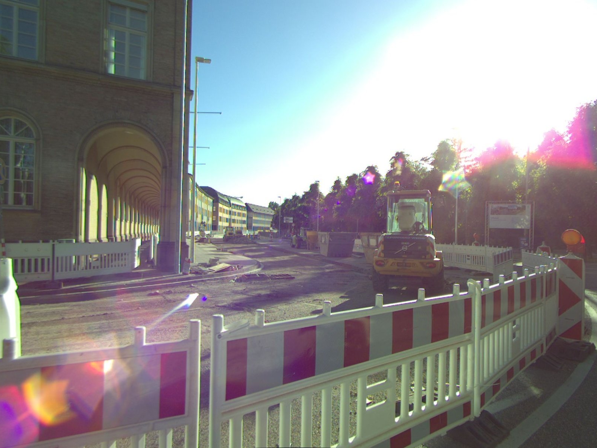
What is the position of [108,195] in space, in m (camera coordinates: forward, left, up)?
(20.11, 10.42, 1.51)

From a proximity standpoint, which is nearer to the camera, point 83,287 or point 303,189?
point 83,287

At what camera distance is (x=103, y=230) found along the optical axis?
17.7 m

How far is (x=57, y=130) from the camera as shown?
1114cm

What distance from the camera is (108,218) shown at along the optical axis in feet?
66.0

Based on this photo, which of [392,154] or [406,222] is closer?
[406,222]

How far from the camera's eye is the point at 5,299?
8103 mm

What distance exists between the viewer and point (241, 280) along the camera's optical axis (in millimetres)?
11833

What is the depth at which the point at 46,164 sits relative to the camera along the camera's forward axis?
11.0 meters

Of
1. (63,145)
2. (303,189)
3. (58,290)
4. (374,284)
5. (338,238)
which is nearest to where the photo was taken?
(58,290)

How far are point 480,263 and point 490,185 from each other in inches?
660

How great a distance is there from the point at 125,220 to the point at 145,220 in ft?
52.8

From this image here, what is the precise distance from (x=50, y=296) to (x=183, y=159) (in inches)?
228

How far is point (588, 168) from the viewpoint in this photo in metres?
21.5

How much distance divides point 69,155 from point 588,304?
556 inches

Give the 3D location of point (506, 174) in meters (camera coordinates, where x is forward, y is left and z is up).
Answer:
(29.25, -16.49, 3.75)

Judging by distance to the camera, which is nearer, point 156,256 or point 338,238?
point 156,256

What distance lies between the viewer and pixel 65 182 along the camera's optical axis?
11268 mm

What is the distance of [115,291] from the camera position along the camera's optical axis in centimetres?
938

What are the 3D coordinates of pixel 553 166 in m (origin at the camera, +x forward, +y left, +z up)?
(22.30, -15.47, 3.34)

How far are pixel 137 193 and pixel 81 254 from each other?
26.9 m

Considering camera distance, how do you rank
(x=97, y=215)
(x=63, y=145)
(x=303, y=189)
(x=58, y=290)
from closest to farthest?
(x=58, y=290) → (x=63, y=145) → (x=97, y=215) → (x=303, y=189)

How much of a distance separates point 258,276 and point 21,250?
22.0 ft
